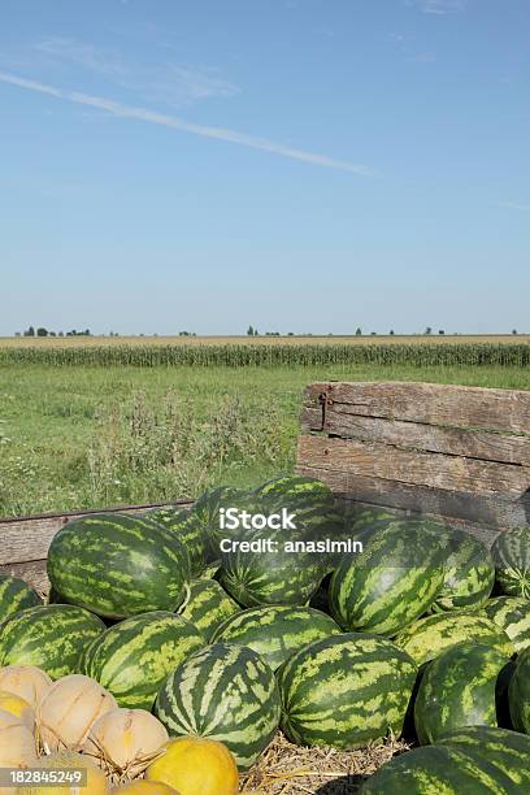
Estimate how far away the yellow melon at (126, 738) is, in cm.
289.3
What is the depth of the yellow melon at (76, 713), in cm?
303.9
